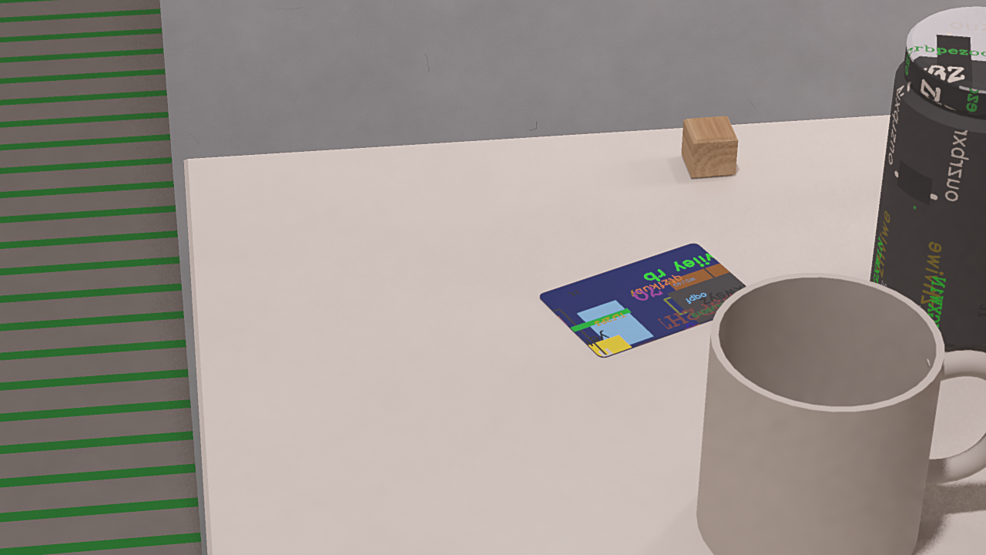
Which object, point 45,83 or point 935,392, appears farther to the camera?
point 45,83

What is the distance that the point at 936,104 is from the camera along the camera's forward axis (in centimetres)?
100.1

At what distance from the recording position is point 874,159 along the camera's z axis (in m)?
1.186

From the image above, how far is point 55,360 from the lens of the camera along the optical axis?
2286mm

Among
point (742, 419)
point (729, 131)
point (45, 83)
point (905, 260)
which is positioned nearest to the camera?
point (742, 419)

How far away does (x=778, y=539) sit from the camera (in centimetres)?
91.9

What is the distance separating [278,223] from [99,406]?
1.135 meters

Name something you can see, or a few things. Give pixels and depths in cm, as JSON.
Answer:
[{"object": "card", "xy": [644, 299], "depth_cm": 108.7}]

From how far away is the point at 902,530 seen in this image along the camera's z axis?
36.59 inches

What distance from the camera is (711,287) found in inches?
43.10

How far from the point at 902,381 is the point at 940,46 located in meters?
0.150

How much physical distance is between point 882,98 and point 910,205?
0.627m

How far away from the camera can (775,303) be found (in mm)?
952

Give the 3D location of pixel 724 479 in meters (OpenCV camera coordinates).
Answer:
(0.088, 0.077, 0.924)

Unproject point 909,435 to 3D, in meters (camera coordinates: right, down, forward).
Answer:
(0.154, 0.059, 0.899)

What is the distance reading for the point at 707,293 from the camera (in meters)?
1.091

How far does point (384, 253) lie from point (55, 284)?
1.328 m

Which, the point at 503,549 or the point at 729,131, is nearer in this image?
the point at 503,549
